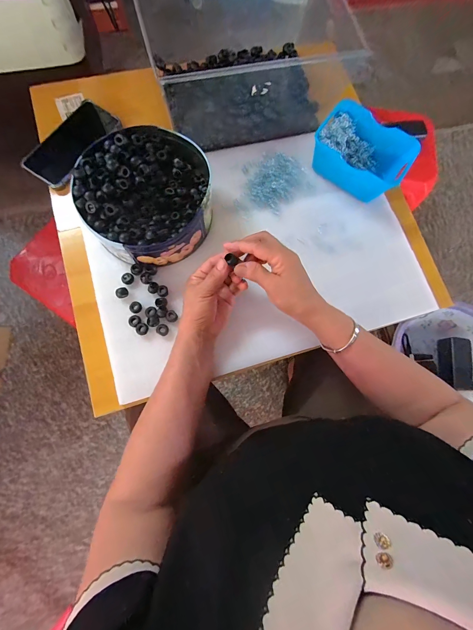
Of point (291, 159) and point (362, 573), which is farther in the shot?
point (291, 159)

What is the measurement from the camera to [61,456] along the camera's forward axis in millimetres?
821

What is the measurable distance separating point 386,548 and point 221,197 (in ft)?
1.573

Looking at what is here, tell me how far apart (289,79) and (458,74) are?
3.573 ft

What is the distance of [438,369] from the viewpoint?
0.723 metres

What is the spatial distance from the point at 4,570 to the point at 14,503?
0.166 metres

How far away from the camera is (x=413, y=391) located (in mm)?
340

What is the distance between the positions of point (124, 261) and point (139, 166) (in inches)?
5.62

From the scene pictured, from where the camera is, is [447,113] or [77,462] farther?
[447,113]

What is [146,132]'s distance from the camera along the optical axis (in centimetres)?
42.3

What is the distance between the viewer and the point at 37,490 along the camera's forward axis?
31.48 inches

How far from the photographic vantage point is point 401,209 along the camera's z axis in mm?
495

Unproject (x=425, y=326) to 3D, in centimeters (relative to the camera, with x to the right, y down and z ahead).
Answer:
(51.4, 3.1, 74.9)

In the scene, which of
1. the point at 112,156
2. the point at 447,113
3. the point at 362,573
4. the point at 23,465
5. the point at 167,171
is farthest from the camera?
the point at 447,113

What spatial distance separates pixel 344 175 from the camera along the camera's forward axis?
453mm

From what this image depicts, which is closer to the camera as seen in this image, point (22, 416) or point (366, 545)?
point (366, 545)

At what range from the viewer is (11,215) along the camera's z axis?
977 mm

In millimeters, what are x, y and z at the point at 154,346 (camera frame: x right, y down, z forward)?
(-122, 48, 412)

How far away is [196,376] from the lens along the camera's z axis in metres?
0.372

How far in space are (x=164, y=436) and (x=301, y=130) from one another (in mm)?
553

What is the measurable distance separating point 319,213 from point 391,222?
0.125m

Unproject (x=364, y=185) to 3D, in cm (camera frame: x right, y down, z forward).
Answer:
(20.9, -21.1, 45.0)

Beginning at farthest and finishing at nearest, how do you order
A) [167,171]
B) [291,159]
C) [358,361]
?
[291,159] > [167,171] > [358,361]
